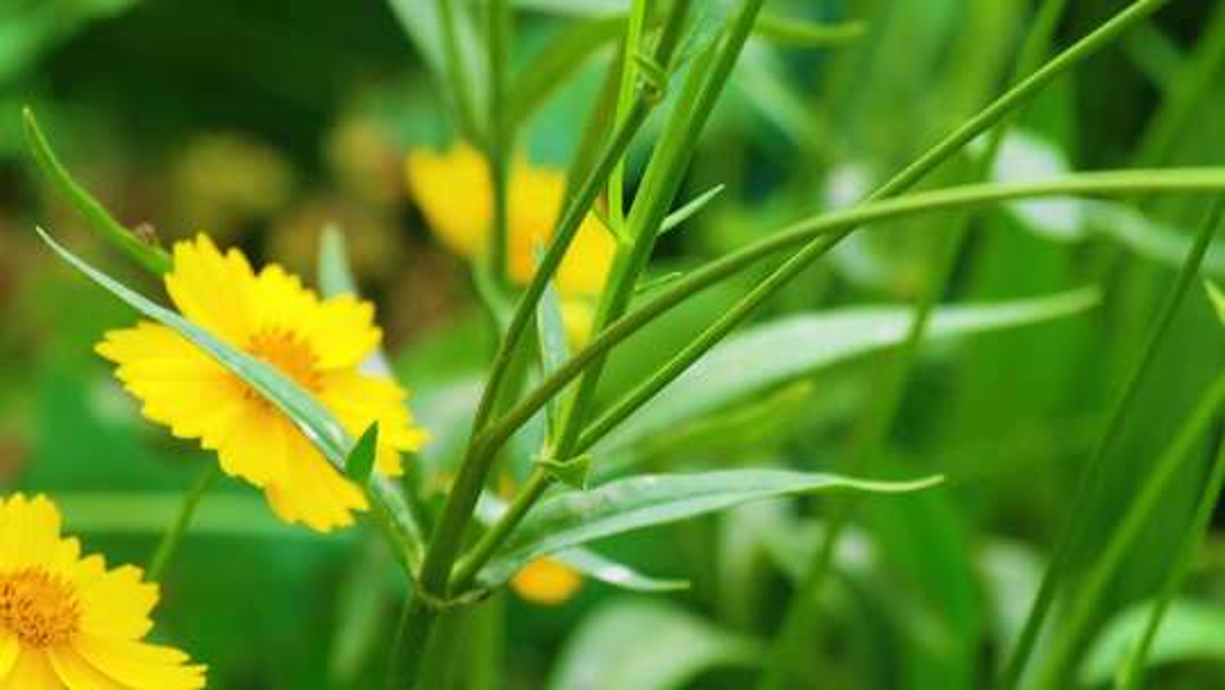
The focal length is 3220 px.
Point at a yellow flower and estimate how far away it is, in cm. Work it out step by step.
Location: (282, 346)
Endpoints: (166, 289), (393, 475)
Size in the image = √((393 − 166)² + (475 − 289)²) = 293 px
Real size ≈ 4.2 cm
Depth = focal length × real size / size in the image = 3220 × 4.2 / 293 = 46.2 cm
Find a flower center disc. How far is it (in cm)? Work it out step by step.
Location: (286, 355)
Endpoints: (255, 334), (318, 380)
Size in the image = √((318 − 255)² + (380 − 334)²) = 78 px
Real size ≈ 1.2 cm
Depth = focal length × real size / size in the image = 3220 × 1.2 / 78 = 49.5 cm
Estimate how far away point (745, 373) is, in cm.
67.6
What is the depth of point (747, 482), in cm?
45.2
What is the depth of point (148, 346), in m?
0.456
